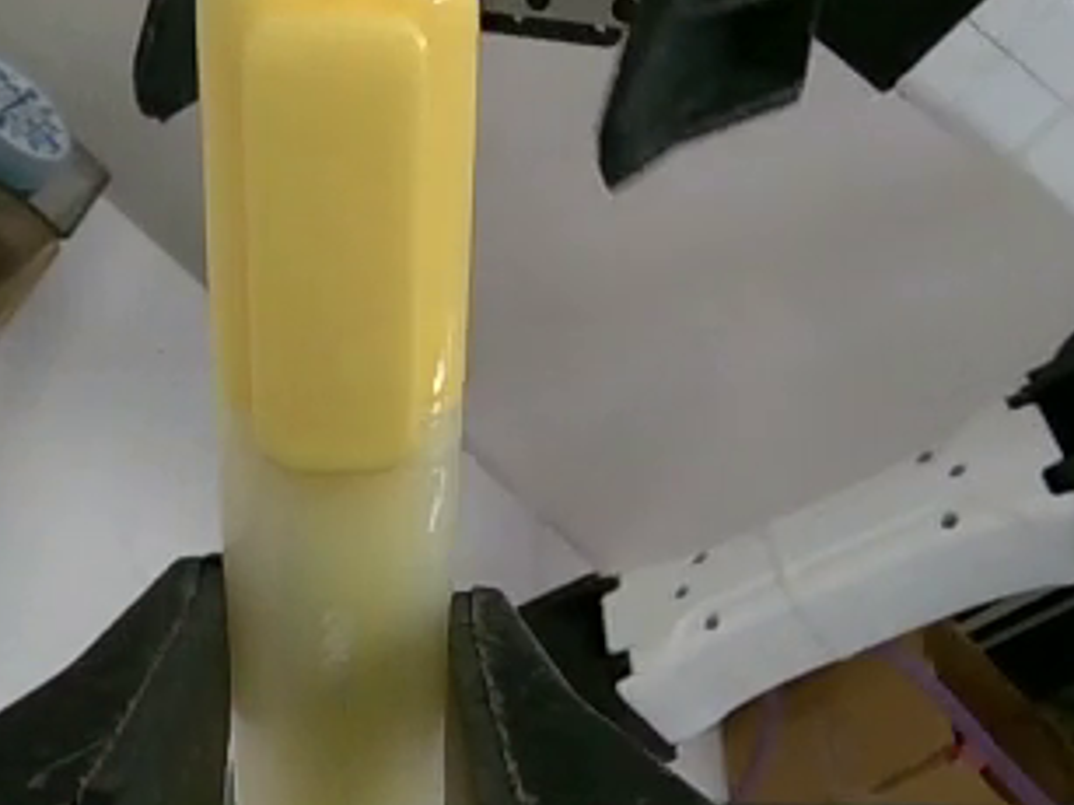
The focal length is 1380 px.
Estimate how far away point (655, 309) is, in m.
0.832
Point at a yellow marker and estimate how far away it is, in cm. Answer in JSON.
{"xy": [334, 33], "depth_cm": 10.8}
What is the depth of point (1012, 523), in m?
0.497
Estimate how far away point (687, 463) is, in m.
0.898
